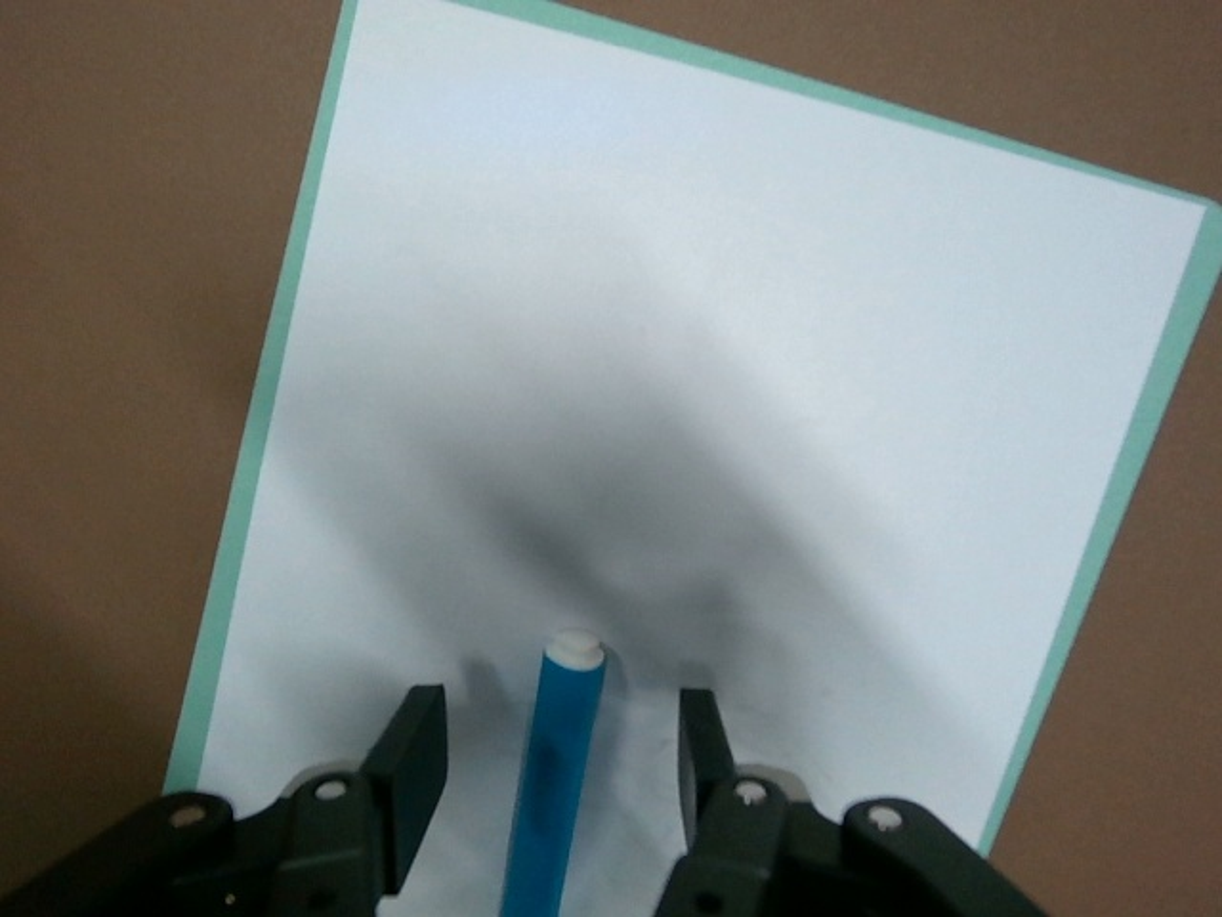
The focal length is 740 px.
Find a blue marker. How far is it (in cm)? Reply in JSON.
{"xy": [575, 660], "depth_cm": 18.6}
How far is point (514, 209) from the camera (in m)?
0.182
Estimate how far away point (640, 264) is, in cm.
18.2
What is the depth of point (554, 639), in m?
0.192
